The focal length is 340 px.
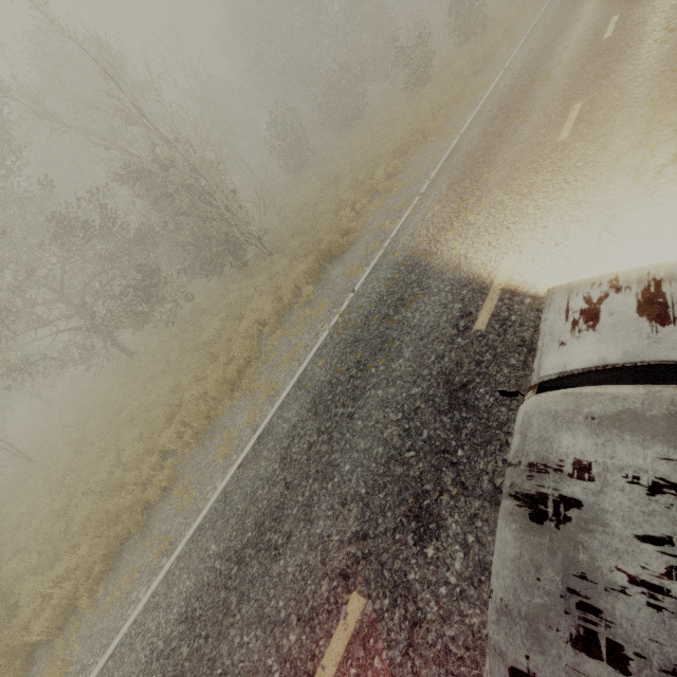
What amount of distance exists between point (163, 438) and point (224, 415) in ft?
5.53

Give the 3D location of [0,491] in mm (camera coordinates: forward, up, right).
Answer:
(15711, -7094, -15686)

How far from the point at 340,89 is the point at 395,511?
1133 inches

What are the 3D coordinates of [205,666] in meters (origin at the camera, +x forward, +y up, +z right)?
(3.86, -3.74, -1.51)

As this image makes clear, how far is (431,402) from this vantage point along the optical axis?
4.40 m

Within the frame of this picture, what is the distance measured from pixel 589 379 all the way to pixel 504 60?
17555mm

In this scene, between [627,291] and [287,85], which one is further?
[287,85]

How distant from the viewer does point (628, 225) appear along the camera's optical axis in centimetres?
439

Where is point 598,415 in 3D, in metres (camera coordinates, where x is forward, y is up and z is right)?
(1.86, -0.42, 1.43)

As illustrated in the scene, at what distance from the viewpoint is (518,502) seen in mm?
1821

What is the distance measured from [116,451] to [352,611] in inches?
415

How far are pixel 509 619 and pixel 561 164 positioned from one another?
7.24 meters

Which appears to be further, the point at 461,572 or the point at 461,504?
the point at 461,504

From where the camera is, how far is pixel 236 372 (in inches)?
354

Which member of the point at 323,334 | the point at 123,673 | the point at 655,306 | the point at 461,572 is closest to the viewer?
the point at 655,306

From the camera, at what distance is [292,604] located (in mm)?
3719

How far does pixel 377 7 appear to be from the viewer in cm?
2523

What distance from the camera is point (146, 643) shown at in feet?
15.4

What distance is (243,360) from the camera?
9312 mm

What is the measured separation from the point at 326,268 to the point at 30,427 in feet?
85.9

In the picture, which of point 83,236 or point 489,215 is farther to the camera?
point 83,236

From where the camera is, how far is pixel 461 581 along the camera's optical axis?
2.94 meters

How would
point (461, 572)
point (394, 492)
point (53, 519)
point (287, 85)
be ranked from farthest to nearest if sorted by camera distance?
point (287, 85) > point (53, 519) > point (394, 492) > point (461, 572)
